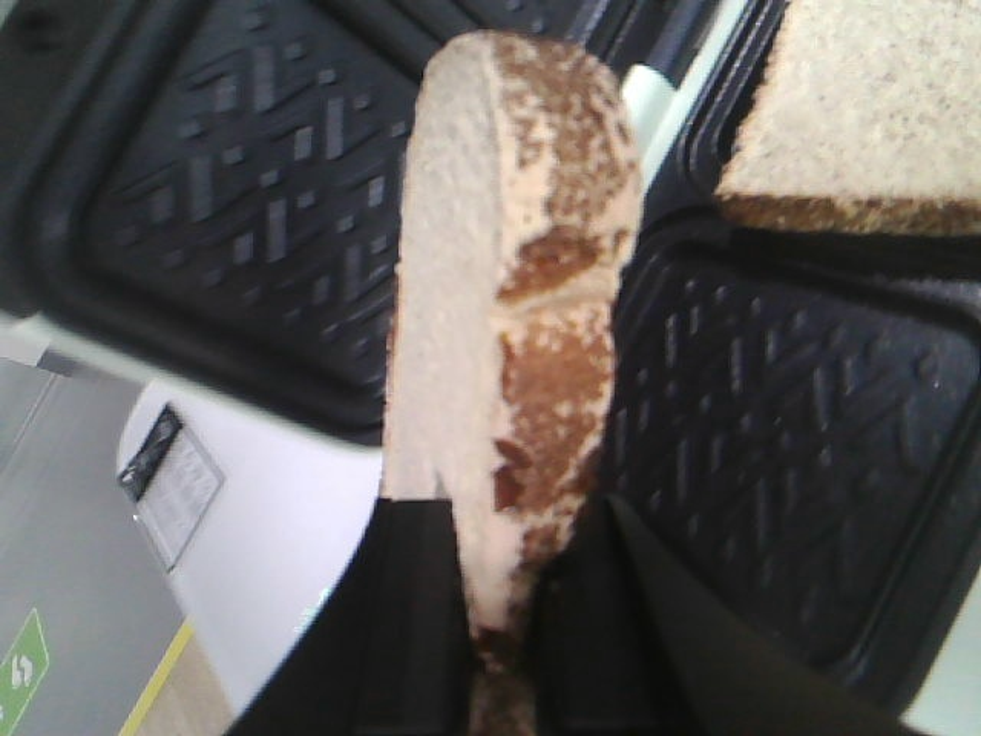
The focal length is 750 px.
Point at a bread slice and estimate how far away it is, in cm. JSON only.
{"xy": [523, 198], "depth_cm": 7.8}
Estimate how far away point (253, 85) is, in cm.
20.4
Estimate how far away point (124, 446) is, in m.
0.595
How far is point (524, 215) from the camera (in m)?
0.078
